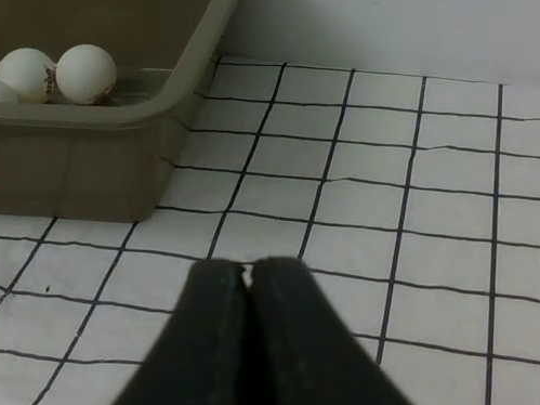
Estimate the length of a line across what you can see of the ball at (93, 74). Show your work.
Actual size ≈ 3.9 cm
Opposite edges: (55, 74), (116, 74)
Size in the image = 116 - 55 = 61 px
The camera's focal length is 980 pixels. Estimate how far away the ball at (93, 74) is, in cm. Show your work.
Depth = focal length * actual size / size in the image = 980 * 3.9 / 61 = 62.7 cm
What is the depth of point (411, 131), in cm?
60.4
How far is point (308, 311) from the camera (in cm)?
9.9
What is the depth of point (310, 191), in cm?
55.9
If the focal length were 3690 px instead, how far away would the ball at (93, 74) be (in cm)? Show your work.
Depth = focal length * actual size / size in the image = 3690 * 3.9 / 61 = 235.9 cm
